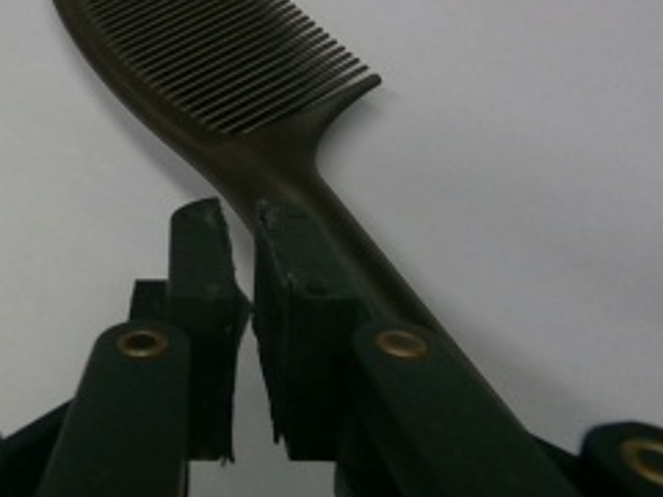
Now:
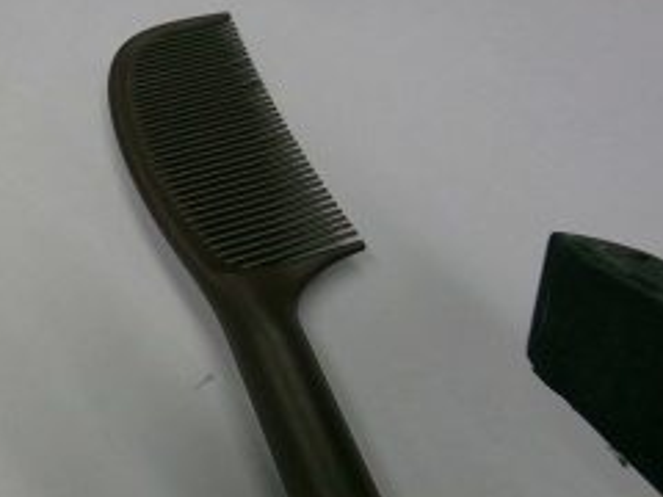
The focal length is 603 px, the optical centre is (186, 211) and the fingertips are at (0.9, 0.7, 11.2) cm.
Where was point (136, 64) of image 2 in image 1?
out of view
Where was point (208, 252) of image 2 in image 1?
[197, 126]
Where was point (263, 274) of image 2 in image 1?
[267, 134]
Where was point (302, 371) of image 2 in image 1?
[336, 230]
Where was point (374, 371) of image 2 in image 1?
[420, 214]
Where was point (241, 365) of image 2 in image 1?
[257, 237]
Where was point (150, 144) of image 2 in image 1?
[106, 28]
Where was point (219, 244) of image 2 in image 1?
[209, 115]
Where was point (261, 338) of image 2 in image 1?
[276, 203]
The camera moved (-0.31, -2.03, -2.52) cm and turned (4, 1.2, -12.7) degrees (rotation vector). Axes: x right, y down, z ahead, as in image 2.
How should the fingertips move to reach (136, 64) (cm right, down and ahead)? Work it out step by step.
Match in image 1: out of view, so can't triangulate
Estimated depth: about 20.4 cm
Right of the camera = (x - centre x) * depth / focal length = (136 - 186) * 20.4 / 603 = -1.7 cm
Down from the camera = (y - centre y) * depth / focal length = (64 - 211) * 20.4 / 603 = -5.0 cm
Offset = (right, down, depth) - fingertips = (-1.7, -5.0, 20.4) - (0.9, 0.7, 11.2) = (-2.6, -5.7, 9.2) cm
Would closing now pinch that exact spot? no
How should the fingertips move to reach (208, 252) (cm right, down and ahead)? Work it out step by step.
Match in image 1: (197, 126)
Lens distortion: small
With the camera's turn undone = (197, 126) rotated by (-4, -1.2, 12.7) degrees = (198, 171)
Shift in y = 171 - 252 = -81 px
Pixels from centre = 171 - 211 = -40 px
Depth = (focal length * move down - pixels from centre * move ahead) / shift = (603 * (-2.03) - (-40) * (-2.52)) / (-81) = (-1224.09 - 100.8) / (-81) = -1324.89 / (-81) = 16.4 cm
Right of the camera = (x - centre x) * depth / focal length = (208 - 186) * 16.4 / 603 = 0.6 cm
Down from the camera = (y - centre y) * depth / focal length = (252 - 211) * 16.4 / 603 = 1.1 cm
Offset = (right, down, depth) - fingertips = (0.6, 1.1, 16.4) - (0.9, 0.7, 11.2) = (-0.3, 0.4, 5.2) cm
Would closing now pinch that exact spot? no
